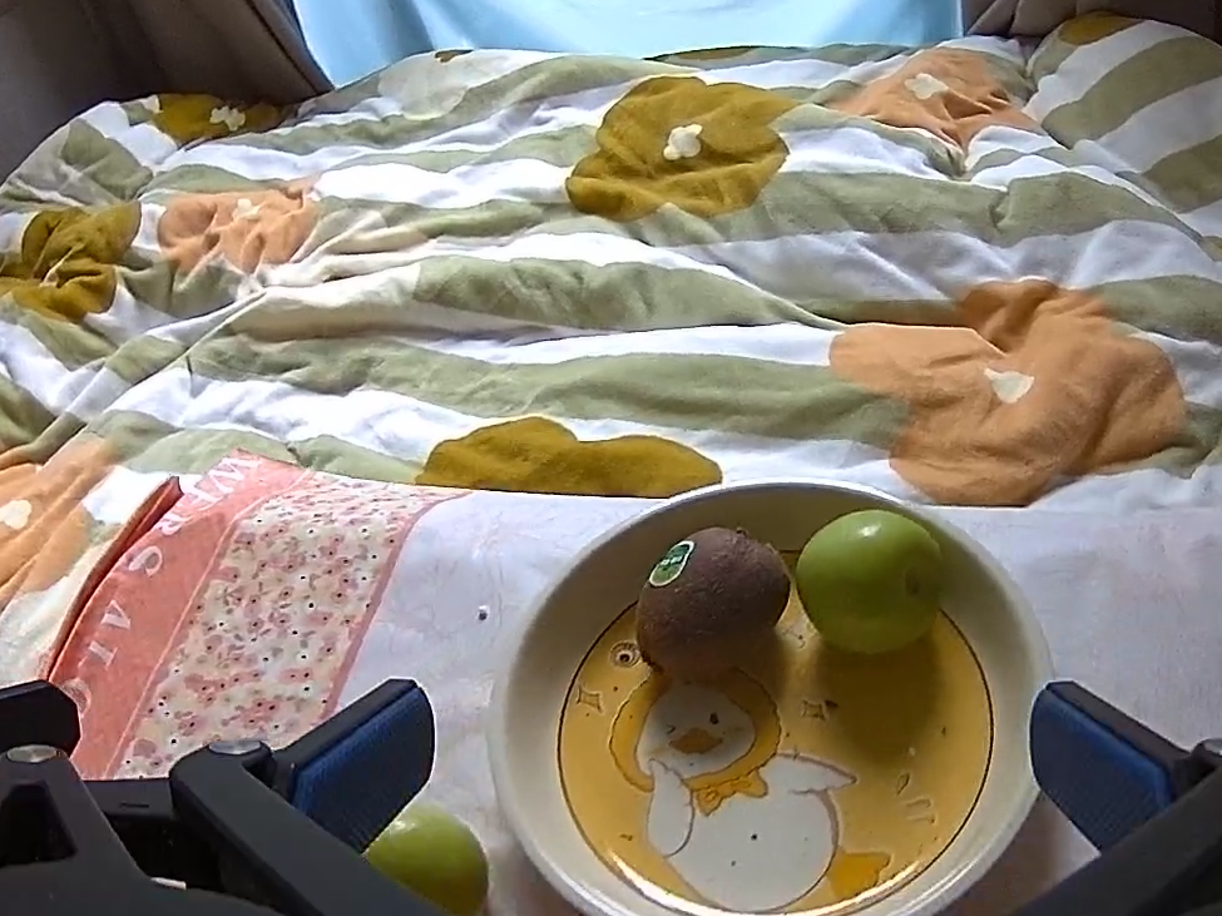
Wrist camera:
The estimated width of the kiwi is 5 centimetres.
The camera sees the duck plate at a depth of 32 centimetres.
